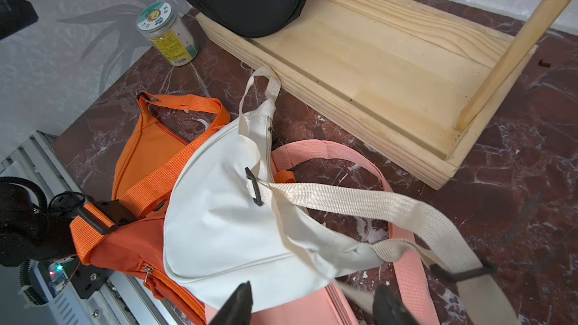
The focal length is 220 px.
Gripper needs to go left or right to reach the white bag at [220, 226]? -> left
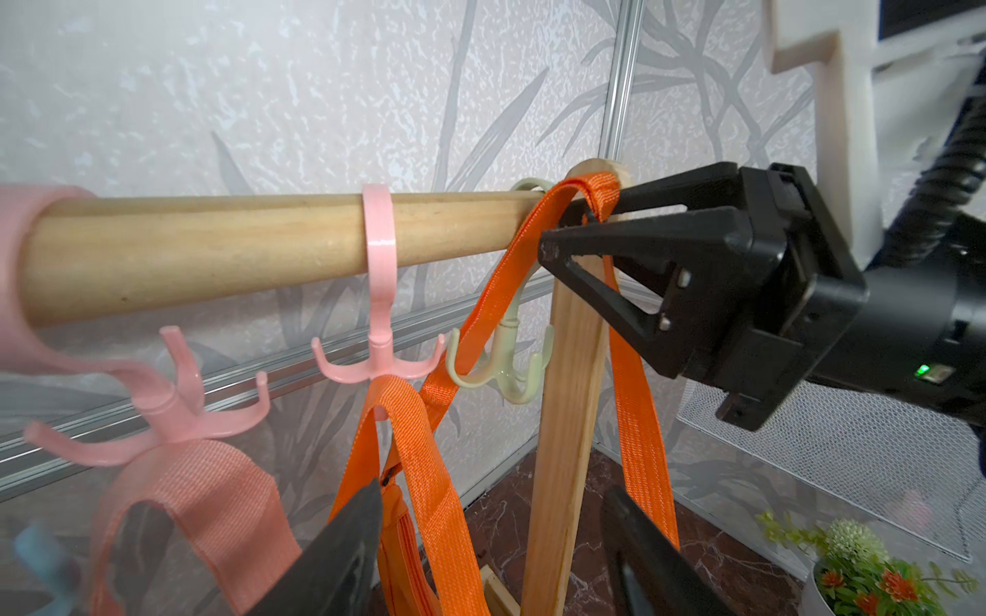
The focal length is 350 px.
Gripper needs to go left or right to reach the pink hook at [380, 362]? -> left
